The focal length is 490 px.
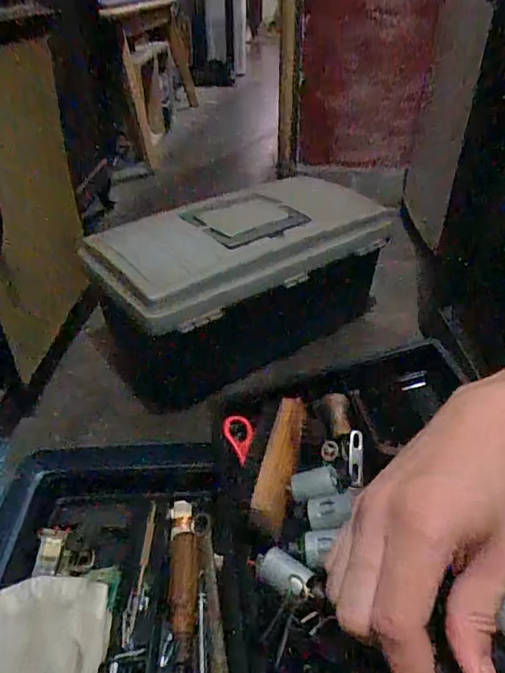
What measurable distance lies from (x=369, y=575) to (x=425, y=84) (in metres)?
0.35

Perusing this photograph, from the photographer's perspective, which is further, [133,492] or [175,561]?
[133,492]

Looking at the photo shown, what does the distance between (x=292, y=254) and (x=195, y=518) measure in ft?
1.35

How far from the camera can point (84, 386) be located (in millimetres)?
694

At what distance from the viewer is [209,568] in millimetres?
414

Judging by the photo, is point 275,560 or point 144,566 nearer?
point 275,560

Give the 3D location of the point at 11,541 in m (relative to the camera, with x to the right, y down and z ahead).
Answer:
(-0.204, 0.174, 0.416)

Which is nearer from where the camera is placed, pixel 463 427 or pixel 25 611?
pixel 463 427

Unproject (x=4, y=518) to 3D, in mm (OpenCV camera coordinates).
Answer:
(-214, 157, 423)

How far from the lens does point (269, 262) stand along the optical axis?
0.70 m

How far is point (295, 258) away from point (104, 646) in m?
0.53

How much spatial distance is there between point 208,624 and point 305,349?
44.6 cm

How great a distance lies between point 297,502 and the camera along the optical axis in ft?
1.11

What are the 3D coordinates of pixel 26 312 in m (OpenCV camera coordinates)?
(-0.291, -0.031, 0.632)

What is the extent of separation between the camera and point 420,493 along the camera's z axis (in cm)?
23.5

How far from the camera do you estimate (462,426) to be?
0.886ft

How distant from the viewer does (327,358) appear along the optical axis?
758 mm

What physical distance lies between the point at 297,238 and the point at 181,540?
0.46m

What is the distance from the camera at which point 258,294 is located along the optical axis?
688mm

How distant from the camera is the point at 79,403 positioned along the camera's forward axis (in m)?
0.70

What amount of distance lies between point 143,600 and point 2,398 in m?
0.37

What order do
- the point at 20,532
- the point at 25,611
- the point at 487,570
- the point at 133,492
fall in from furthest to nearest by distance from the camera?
the point at 133,492 > the point at 20,532 > the point at 25,611 > the point at 487,570

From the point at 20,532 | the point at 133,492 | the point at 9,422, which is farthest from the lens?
the point at 9,422
